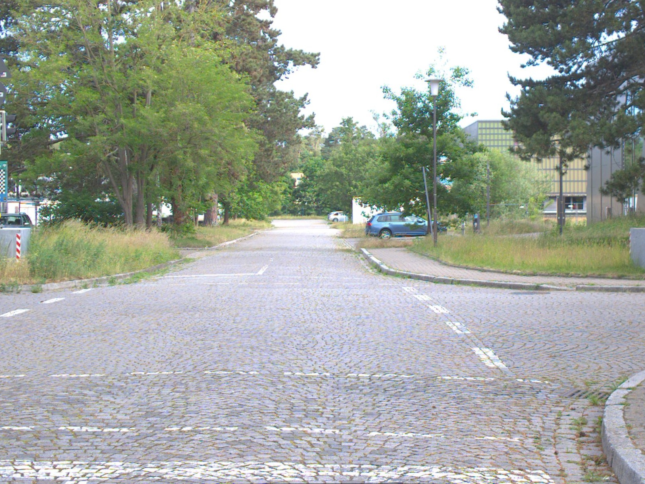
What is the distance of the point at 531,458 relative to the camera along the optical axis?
8.87 metres

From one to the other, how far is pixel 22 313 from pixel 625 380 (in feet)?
33.3

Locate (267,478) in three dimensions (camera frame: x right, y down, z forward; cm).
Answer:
(-32, 137, 805)

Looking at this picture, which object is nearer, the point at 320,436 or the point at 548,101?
the point at 320,436

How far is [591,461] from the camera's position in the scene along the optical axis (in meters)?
8.90

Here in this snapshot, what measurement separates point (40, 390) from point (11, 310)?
932cm

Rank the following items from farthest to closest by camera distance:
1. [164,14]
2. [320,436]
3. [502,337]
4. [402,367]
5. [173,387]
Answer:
[164,14] → [502,337] → [402,367] → [173,387] → [320,436]

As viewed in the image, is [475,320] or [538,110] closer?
[475,320]

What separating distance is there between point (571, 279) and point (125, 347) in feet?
53.0

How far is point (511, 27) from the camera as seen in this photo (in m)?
45.9

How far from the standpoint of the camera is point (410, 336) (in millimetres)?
16129

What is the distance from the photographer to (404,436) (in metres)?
9.53

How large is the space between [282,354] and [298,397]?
115 inches

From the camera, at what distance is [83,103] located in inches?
2302

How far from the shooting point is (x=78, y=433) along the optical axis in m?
9.44

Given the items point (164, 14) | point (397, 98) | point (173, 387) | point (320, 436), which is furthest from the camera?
point (164, 14)

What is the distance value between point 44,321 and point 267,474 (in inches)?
432

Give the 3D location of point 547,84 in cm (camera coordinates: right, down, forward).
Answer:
(749, -521, 4581)

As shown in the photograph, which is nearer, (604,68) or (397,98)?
(604,68)

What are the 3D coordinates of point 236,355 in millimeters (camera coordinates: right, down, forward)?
(-866, 1135, 13967)

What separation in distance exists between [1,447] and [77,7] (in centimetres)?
5332

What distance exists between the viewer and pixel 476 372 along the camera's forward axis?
13.1 m

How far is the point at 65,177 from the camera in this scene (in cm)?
6295
